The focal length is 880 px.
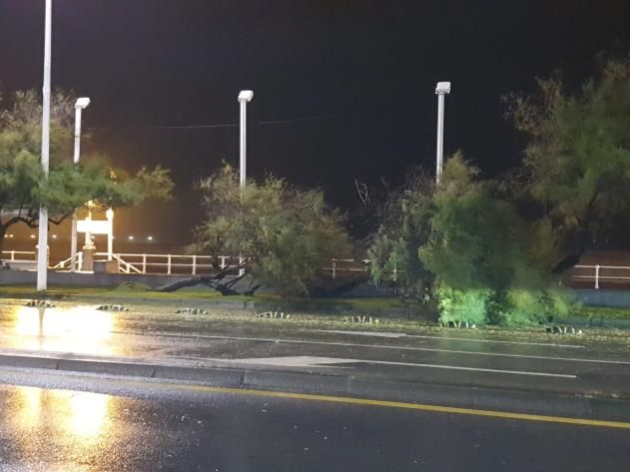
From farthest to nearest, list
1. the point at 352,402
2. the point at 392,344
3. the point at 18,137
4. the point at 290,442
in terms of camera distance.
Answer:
the point at 18,137
the point at 392,344
the point at 352,402
the point at 290,442

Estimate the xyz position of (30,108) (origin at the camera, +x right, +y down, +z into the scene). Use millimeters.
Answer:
(-9369, -4214, 29313)

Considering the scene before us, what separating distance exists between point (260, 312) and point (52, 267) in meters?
17.6

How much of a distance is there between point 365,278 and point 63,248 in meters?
52.2

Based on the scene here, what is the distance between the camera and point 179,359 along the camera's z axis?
11521 mm

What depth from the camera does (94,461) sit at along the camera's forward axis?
6672mm

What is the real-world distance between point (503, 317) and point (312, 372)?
10.1 metres

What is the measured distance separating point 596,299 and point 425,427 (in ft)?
53.8

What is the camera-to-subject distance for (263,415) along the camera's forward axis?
8.23m

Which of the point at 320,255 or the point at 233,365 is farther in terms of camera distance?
the point at 320,255

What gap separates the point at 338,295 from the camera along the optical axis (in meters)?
25.0

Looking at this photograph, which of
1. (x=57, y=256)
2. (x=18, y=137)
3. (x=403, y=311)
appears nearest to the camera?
(x=403, y=311)

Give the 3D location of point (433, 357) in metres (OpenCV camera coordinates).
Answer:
(1.72, 1.76, 12.58)

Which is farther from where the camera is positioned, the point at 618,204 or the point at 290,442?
the point at 618,204

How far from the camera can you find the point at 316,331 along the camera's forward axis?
1673 cm

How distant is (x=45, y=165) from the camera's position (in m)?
27.0

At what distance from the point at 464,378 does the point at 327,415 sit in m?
2.50

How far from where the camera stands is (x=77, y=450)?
22.9 ft

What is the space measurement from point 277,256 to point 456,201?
5.52 m

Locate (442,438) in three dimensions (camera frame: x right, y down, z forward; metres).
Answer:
(1.08, 1.71, 7.36)

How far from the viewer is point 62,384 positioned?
9887 mm

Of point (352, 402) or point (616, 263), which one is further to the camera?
point (616, 263)

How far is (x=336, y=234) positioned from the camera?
23841 millimetres
